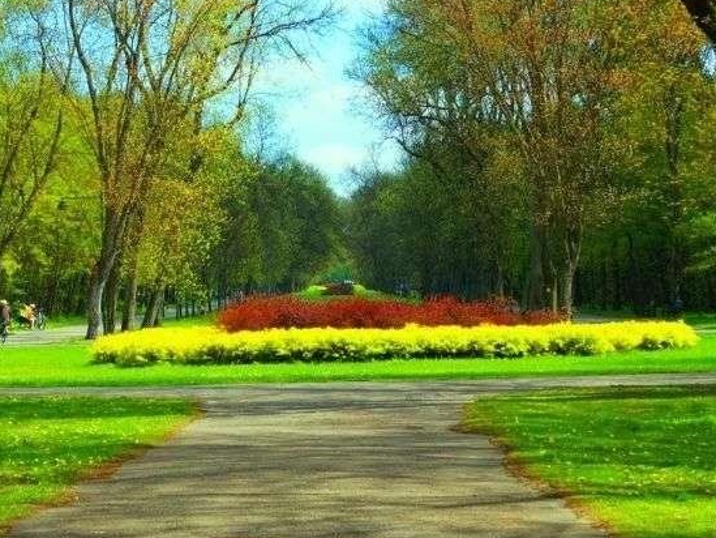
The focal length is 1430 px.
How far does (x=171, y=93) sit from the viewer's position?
47634 mm

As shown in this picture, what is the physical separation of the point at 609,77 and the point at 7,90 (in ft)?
102

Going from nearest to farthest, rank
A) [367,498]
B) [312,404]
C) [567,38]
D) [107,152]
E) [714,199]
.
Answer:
1. [367,498]
2. [312,404]
3. [567,38]
4. [107,152]
5. [714,199]

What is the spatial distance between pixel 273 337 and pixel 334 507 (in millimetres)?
21275

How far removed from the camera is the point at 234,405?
2067 cm

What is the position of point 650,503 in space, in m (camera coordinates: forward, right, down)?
(10.90, 2.24, 1.79)

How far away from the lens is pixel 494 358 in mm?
32484

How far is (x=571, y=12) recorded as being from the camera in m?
40.9

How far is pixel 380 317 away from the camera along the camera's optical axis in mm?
35488

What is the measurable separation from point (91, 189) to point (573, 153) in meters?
31.2

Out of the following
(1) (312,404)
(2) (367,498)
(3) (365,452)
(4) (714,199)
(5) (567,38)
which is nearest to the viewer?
(2) (367,498)

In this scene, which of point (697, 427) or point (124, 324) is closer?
point (697, 427)

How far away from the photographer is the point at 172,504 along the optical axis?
10.9 metres

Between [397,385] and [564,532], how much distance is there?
14929mm

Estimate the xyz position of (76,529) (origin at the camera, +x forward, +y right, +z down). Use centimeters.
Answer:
(978, -194, 179)

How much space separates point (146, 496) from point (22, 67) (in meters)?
53.9

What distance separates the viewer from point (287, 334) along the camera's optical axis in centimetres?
3201

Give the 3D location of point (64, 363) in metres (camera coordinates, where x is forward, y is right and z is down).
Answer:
(34.07, -7.02, 2.26)

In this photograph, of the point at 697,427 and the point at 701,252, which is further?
the point at 701,252

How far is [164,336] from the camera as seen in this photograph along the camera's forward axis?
1304 inches

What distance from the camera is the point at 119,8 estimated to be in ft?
149

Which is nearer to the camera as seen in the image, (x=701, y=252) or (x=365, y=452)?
(x=365, y=452)

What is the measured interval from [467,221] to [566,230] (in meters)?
23.7
